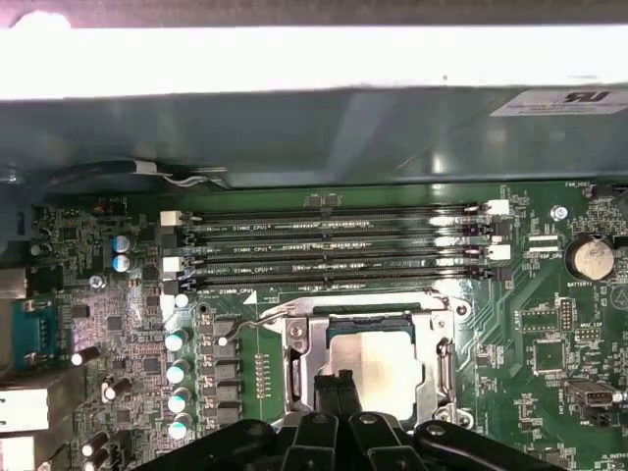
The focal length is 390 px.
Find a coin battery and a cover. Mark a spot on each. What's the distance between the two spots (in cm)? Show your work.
Coin battery: at (594, 257), depth ≈ 19.0 cm
Cover: at (295, 343), depth ≈ 18.6 cm
Difference in the image plane ≈ 15.2 cm
Depth difference = 19.0 − 18.6 = 0.4 cm
Distance = √(difference in the image plane² + depth difference²) = √(15.2² + 0.4²) = 15.2 cm
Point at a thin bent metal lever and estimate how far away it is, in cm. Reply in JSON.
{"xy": [250, 322], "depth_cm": 18.8}
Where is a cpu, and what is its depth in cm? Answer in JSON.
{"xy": [382, 358], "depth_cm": 18.3}
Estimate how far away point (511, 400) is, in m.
0.194
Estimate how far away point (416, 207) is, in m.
0.190
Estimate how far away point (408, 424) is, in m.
0.184
